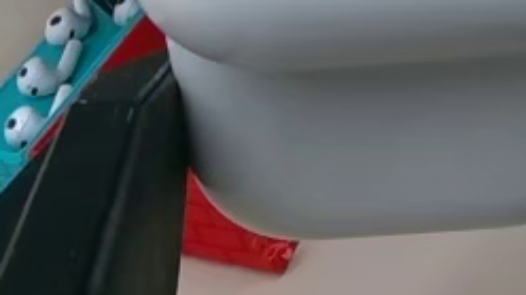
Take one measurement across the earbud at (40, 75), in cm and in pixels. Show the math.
Physical span ≈ 2.3 cm
Opposite edges: (17, 86), (77, 59)
Span in the image = √((77 − 17)² + (86 − 59)²) = 66 px
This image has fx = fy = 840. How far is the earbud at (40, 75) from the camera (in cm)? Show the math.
Distance = focal length × physical span / span in the image = 840 × 2.3 / 66 = 29.3 cm
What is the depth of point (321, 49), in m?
0.07
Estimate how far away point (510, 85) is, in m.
0.09
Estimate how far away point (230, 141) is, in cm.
8.8
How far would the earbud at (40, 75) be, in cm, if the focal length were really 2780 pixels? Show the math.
Distance = focal length × physical span / span in the image = 2780 × 2.3 / 66 = 96.9 cm
